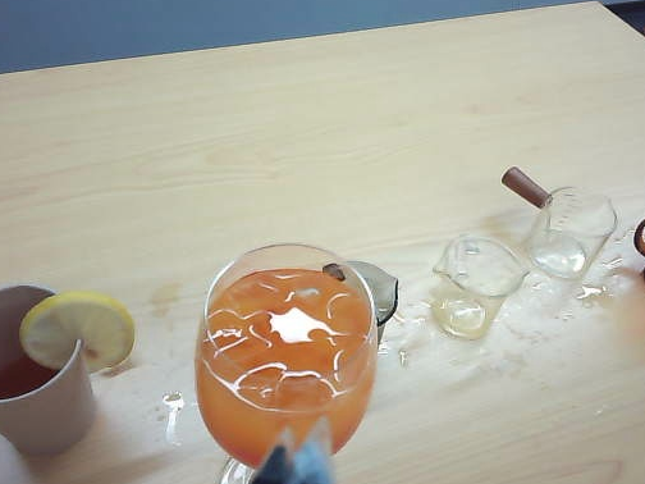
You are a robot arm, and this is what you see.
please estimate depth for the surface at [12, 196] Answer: 51.6 centimeters.
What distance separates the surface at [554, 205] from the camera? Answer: 51.8 centimeters.
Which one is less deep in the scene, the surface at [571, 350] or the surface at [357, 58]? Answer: The surface at [571, 350].
